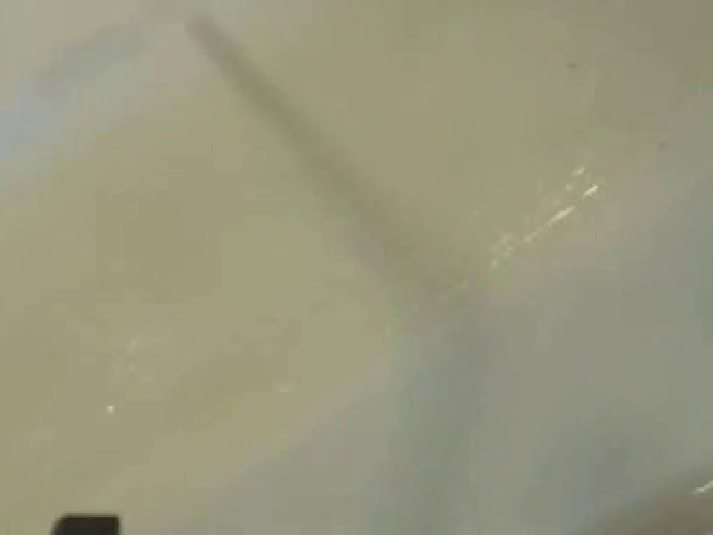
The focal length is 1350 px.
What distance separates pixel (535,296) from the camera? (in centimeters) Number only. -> 51.0
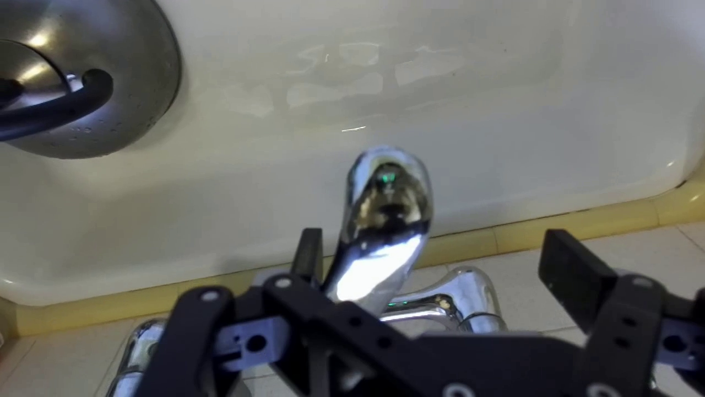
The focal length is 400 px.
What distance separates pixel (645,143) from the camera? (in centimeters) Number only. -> 39.2
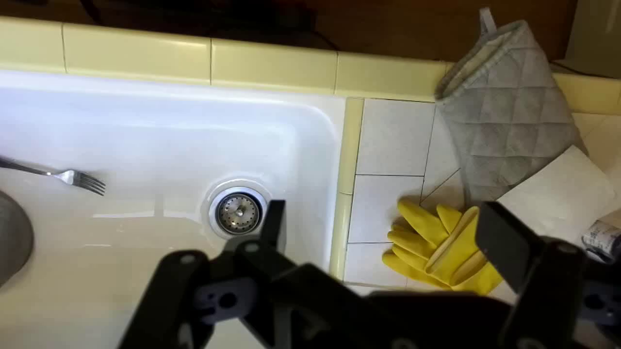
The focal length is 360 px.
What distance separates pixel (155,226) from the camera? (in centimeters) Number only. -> 65.2
